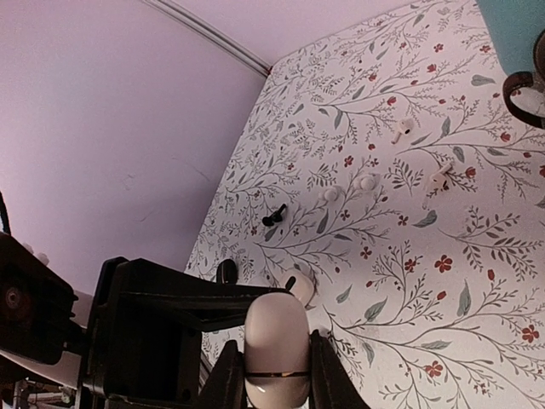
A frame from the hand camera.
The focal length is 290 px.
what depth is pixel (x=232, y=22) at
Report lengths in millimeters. 648 mm
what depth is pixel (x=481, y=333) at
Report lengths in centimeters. 17.8 cm
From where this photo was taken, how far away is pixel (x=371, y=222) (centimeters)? 31.8 cm
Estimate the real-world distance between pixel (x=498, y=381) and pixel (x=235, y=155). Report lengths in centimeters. 66.1 cm
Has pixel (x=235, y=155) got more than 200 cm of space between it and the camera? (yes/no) no
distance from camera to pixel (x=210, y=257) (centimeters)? 59.4 cm
